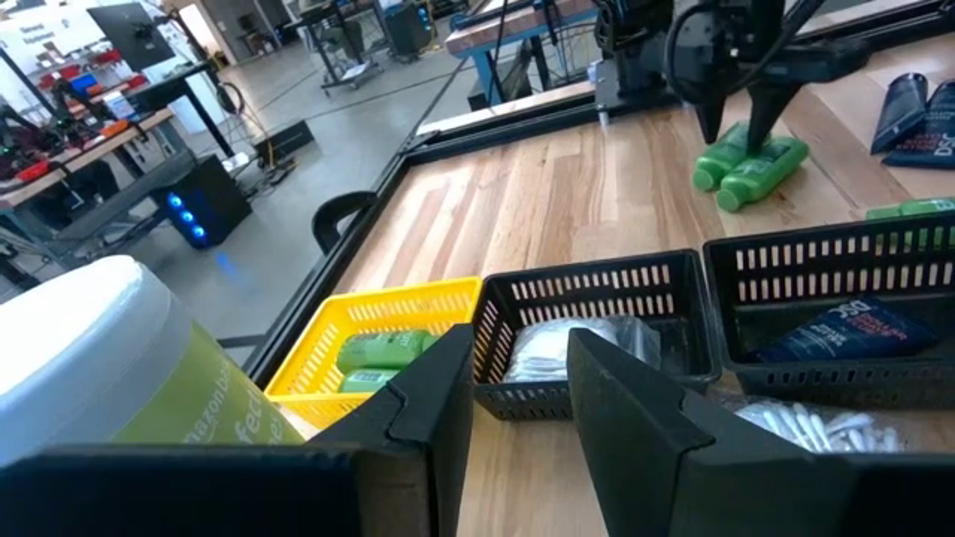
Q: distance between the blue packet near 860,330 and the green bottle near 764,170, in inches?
The distance is about 7.4 in.

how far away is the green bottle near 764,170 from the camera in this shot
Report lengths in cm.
I'd estimate 41.6 cm.

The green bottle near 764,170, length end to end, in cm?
I'd say 9.4 cm.

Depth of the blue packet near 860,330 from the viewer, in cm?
The depth is 27.5 cm.

